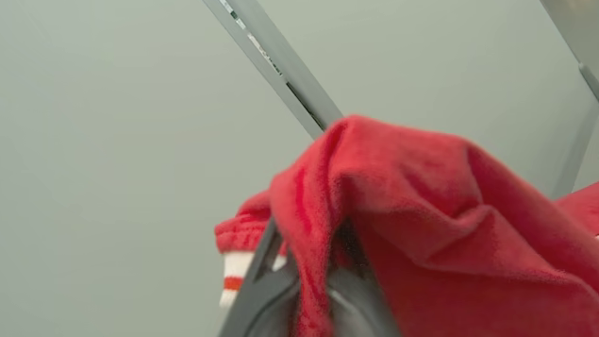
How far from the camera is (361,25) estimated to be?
82.8 cm

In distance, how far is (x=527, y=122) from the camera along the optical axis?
3.329ft

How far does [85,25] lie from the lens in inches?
21.14

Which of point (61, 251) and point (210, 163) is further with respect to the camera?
point (210, 163)

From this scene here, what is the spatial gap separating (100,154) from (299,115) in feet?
0.985

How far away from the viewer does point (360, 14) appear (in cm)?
83.6

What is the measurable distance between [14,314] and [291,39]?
1.735ft

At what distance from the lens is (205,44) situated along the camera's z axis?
25.03 inches

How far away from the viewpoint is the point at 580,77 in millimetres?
1200

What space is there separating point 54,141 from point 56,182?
45 millimetres

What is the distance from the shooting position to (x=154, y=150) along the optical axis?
0.549m

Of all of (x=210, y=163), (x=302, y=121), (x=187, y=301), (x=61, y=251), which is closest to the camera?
(x=61, y=251)

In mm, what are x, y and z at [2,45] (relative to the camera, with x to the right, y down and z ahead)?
(-312, -130, 476)

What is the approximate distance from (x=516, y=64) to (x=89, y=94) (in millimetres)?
924

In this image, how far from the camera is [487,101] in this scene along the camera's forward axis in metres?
0.960

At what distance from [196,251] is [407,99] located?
0.489 m

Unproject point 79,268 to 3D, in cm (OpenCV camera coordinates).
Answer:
(-22.6, 10.3, 46.5)

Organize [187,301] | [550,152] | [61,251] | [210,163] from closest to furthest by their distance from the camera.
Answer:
[61,251] < [187,301] < [210,163] < [550,152]

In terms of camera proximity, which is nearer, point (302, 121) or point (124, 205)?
point (124, 205)

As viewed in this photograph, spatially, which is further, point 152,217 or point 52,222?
point 152,217

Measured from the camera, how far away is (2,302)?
1.368ft

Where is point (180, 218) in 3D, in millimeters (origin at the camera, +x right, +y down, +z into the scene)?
(-141, 59, 545)

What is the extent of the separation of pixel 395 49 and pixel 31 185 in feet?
2.136
